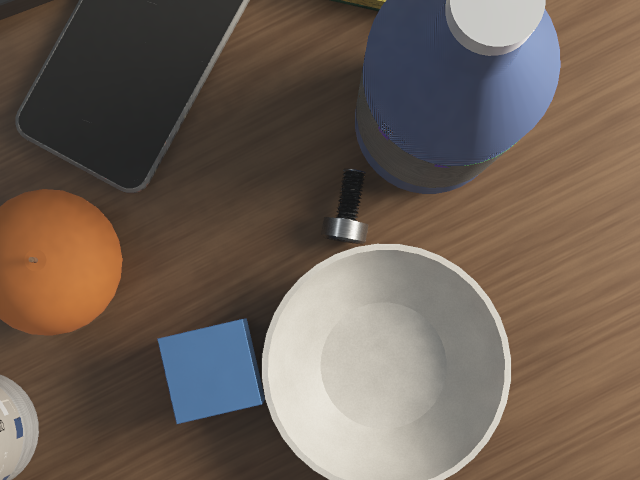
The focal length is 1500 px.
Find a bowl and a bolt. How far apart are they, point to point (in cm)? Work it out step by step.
Bowl: at (386, 366), depth ≈ 75.8 cm
Bolt: at (347, 211), depth ≈ 75.0 cm
Gap in the image plane ≈ 8.1 cm
Depth gap = 75.8 - 75.0 = 0.8 cm
Total distance = sqrt(gap in the image plane^2 + depth gap^2) = sqrt(8.1^2 + 0.8^2) = 8.1 cm
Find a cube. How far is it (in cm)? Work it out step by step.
Position in the image: (211, 371)
Edges: (167, 381), (255, 361)
Apparent span = sqrt((255 - 167)^2 + (381 - 361)^2) = 90 px
Physical span ≈ 4.3 cm
Depth = focal length * physical span / apparent span = 1500 * 4.3 / 90 = 71.7 cm
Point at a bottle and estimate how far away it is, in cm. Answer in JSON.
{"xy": [452, 87], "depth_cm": 53.7}
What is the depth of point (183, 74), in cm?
76.1
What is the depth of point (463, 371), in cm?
75.2
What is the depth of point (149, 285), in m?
0.764
